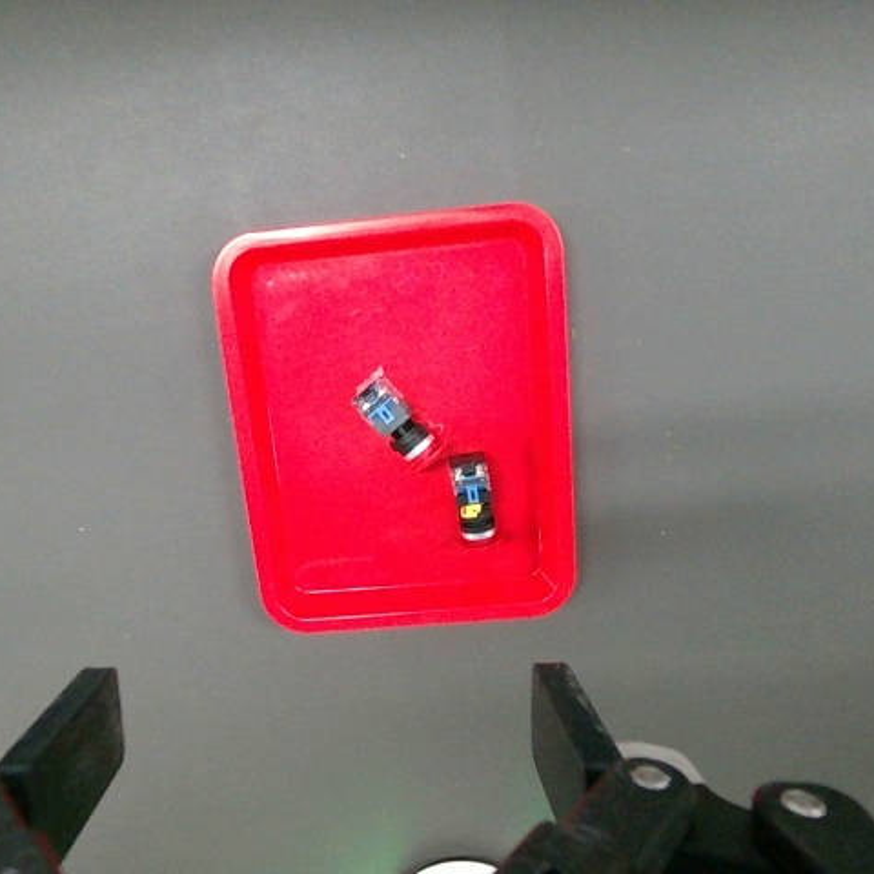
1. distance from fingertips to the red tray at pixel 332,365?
About 43.3 cm from the red tray at pixel 332,365.
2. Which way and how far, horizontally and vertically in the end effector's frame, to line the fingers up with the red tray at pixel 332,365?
Aligning the claw with the red tray at pixel 332,365 in the end effector's frame takes 2.4 cm left and 9.1 cm up.
